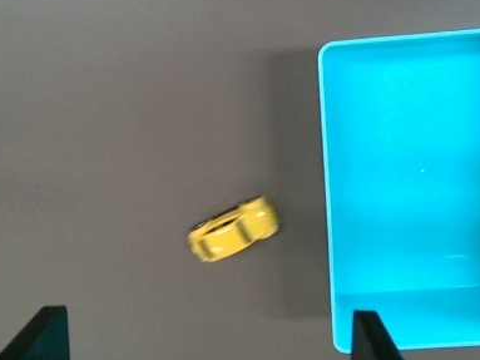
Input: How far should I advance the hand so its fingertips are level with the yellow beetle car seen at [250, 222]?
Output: ~39.2 cm
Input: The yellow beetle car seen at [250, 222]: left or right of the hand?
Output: Right
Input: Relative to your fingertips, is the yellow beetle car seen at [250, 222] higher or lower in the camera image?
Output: Higher
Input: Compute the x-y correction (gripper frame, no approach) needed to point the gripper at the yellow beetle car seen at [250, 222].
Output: Right 1.9 cm, down 7.7 cm
